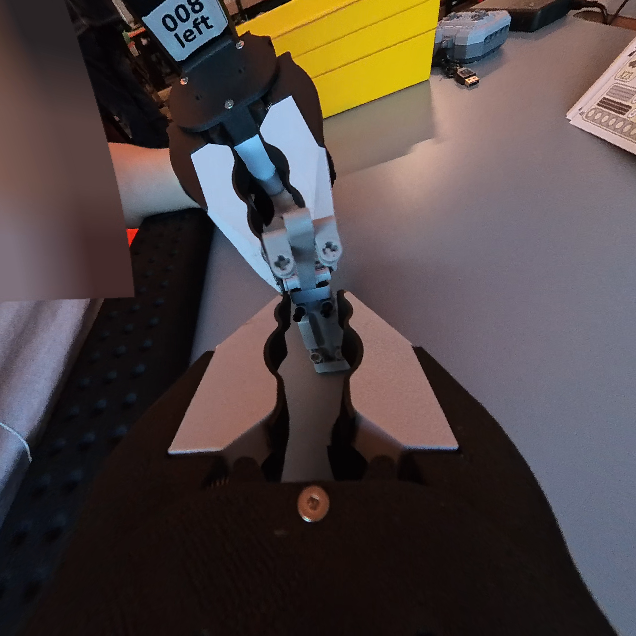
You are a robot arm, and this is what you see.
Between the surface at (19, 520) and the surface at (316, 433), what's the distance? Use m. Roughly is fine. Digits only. 0.18
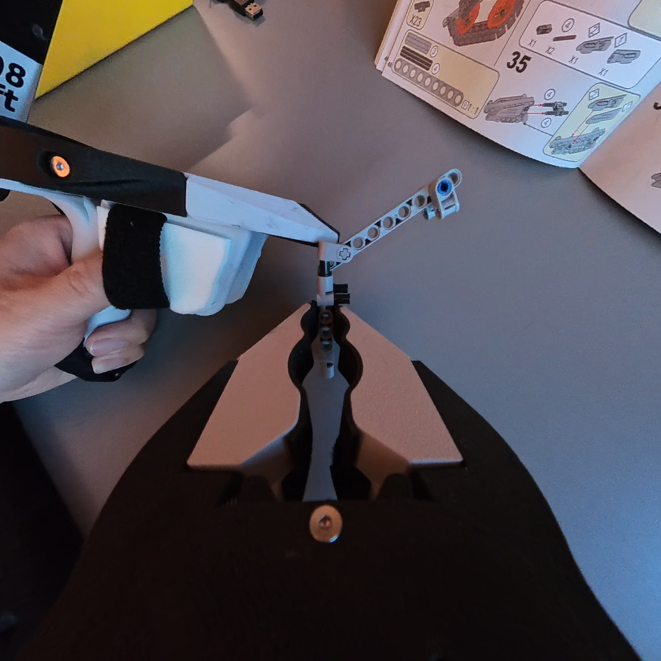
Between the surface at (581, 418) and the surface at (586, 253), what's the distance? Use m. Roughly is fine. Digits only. 0.10
